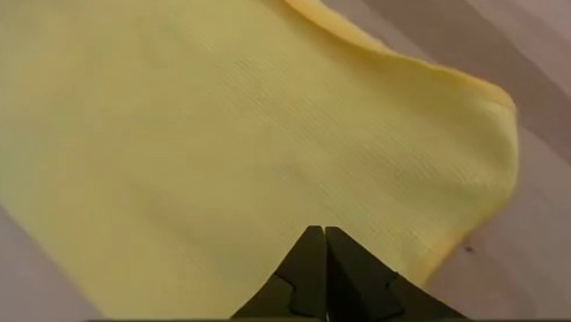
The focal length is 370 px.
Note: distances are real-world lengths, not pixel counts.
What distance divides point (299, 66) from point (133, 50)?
0.242 feet

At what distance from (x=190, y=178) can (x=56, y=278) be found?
0.074 meters

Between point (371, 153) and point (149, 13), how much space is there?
11.2 cm

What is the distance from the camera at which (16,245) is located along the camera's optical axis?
0.538ft

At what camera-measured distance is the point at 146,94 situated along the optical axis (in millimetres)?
159

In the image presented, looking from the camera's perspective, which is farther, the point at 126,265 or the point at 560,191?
the point at 126,265

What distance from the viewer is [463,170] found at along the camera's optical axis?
129mm

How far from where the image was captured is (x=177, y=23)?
0.526ft

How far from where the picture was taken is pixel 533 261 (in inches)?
4.78

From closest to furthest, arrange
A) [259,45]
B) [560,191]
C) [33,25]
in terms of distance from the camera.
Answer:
1. [560,191]
2. [259,45]
3. [33,25]

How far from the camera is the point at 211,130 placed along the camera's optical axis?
0.496 ft

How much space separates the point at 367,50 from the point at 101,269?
139mm

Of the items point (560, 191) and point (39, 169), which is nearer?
point (560, 191)

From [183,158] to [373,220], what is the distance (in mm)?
79

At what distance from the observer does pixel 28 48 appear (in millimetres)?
175

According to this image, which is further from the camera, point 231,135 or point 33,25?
point 33,25

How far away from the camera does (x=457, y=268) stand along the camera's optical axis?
0.413ft

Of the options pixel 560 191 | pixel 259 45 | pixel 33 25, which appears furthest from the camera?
pixel 33 25

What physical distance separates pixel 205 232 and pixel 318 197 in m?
0.047

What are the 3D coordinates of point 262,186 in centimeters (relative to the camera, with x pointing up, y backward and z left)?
(-1.0, -14.4, 0.9)

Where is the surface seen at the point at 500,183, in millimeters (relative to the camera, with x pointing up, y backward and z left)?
(-8, -126, -74)

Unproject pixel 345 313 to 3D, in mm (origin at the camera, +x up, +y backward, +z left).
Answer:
(-32, -76, -13)

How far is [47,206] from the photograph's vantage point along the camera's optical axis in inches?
6.42
